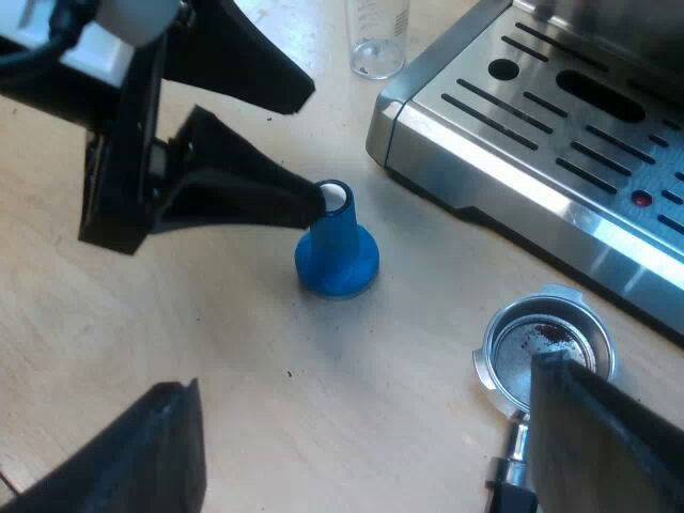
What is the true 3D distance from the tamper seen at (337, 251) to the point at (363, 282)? 2.8 cm
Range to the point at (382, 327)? 37.7 cm
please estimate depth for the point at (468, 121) 37.8 cm
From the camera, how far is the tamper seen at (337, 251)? 36.2 cm
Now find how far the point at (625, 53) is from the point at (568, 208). 12.1 cm
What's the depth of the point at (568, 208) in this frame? 35.0 cm
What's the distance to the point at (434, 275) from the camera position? 39.3 cm
